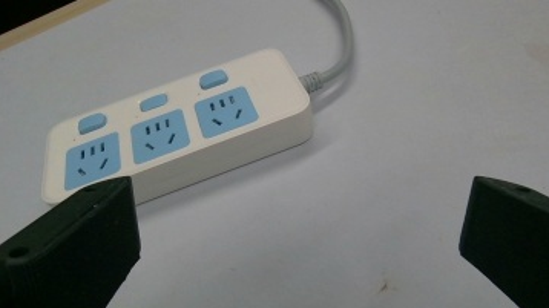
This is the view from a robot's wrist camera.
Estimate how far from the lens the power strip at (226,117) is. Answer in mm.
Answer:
The depth is 198 millimeters.
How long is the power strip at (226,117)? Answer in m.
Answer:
Estimated 0.163 meters.
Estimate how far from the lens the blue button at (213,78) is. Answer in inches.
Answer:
Maybe 8.5 inches.
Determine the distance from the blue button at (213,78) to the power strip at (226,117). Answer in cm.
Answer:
Around 3.6 centimeters, point to point.
